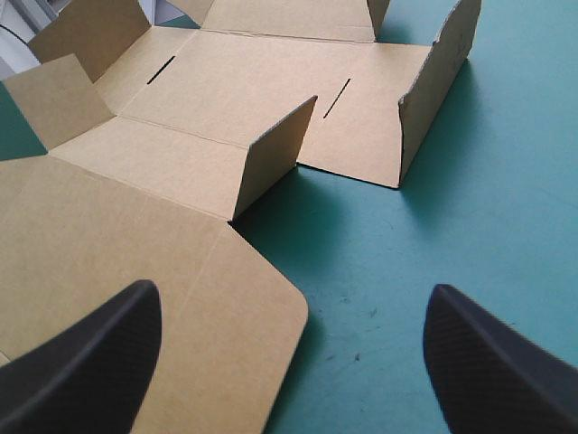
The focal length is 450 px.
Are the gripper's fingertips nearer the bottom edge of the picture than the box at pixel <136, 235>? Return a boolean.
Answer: true
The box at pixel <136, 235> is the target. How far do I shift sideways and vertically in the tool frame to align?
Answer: 13.9 cm to the left, then 10.4 cm down
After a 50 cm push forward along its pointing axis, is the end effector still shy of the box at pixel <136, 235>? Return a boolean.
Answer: false
